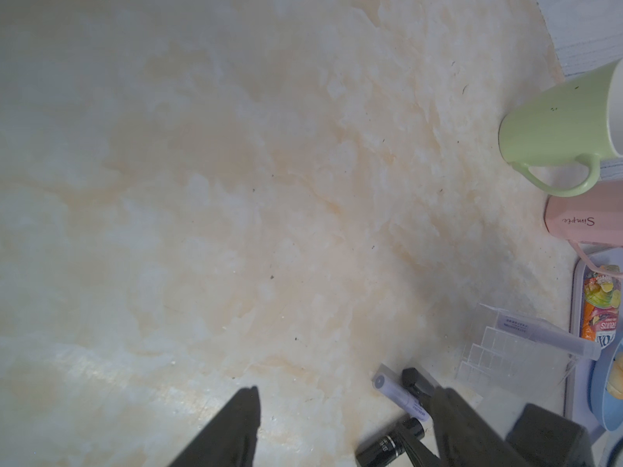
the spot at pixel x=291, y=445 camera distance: 21.4 centimeters.
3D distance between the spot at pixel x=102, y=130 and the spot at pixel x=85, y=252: 6.5 centimeters.
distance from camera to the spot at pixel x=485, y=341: 30.7 centimeters.
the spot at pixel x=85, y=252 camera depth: 16.2 centimeters.
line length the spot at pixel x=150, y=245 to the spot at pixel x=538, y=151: 36.6 centimeters.
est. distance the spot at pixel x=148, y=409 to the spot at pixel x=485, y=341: 35.4 centimeters.
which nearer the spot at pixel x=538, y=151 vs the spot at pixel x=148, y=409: The spot at pixel x=148, y=409.
